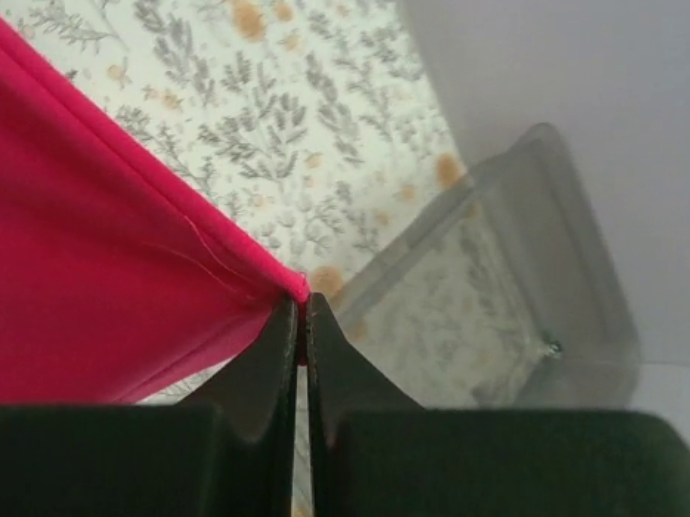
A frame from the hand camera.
**Question:** Is it the point at <398, 65> or the point at <151, 411> that's farther from the camera?
**Answer:** The point at <398, 65> is the more distant one.

**Question:** Do you think the point at <665, 73> or the point at <192, 164> is closer to the camera?
**Answer:** The point at <192, 164> is in front.

**Question:** Am I right that the point at <246, 183> is closer to the camera than the point at <281, 390>, or not? Return a boolean.
**Answer:** False

**Question:** How long would a straight line from the point at <246, 183> to the point at <185, 49> be? In centimetres, please.
**Answer:** Around 10.6 cm.

**Question:** Looking at this photo, what's the depth of the point at <185, 49>? In centimetres, please.
**Answer:** Somewhere near 40.4 cm.

